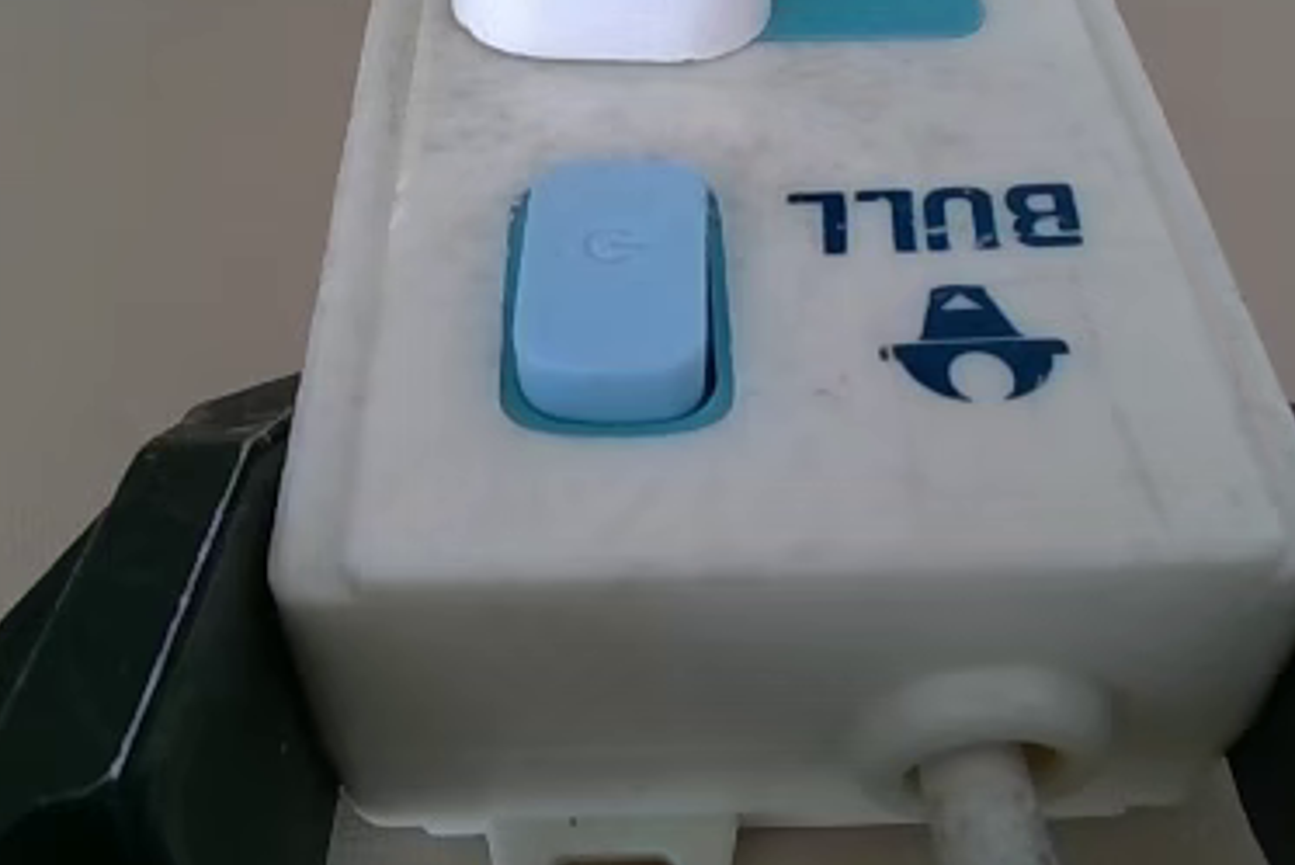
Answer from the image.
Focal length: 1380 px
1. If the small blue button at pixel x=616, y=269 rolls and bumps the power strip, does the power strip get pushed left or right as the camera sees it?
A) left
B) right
B
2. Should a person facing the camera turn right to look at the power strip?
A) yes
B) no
B
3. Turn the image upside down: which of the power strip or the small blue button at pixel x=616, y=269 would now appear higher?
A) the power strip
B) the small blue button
A
